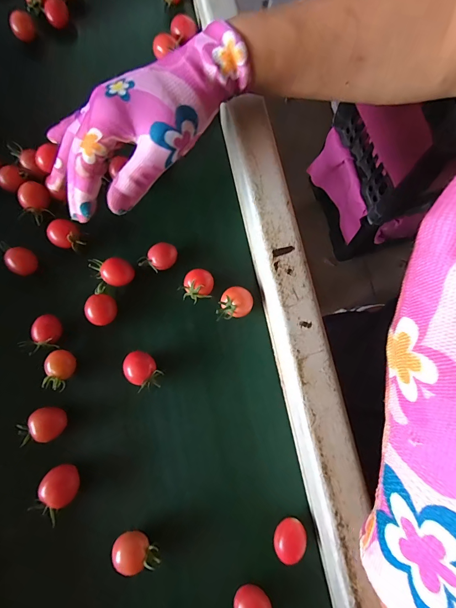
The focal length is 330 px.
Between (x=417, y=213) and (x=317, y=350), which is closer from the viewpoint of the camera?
(x=317, y=350)

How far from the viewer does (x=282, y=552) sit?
25.2cm

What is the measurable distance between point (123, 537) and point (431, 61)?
42.5 centimetres

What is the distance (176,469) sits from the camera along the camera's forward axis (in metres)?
0.28

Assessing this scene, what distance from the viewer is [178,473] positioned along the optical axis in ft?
0.91

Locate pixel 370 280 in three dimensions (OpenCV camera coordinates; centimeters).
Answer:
(37.0, -6.2, 85.7)

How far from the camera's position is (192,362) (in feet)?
0.97

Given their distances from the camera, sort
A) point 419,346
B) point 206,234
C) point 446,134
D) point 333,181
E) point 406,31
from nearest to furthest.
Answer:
point 419,346
point 406,31
point 206,234
point 446,134
point 333,181

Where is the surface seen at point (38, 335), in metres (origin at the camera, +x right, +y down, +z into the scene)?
(-0.158, 0.026, 0.276)

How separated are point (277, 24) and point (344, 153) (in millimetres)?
537

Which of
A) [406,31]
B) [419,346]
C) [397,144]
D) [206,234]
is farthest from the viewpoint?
[397,144]

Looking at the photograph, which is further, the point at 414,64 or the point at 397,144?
the point at 397,144

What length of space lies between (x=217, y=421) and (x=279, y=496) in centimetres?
8.0

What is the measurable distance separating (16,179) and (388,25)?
32.9 centimetres

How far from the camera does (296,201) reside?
86.6cm

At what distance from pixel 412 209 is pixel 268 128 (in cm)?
47.9

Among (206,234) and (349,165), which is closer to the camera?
(206,234)

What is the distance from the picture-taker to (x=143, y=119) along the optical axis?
22.1 cm

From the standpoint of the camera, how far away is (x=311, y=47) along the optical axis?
0.23 metres

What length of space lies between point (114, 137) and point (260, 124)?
130 mm

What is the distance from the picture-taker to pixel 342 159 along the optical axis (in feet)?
2.31

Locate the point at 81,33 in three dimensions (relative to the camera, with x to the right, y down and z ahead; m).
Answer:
(-0.174, -0.322, 0.392)

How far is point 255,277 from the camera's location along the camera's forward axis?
312 millimetres
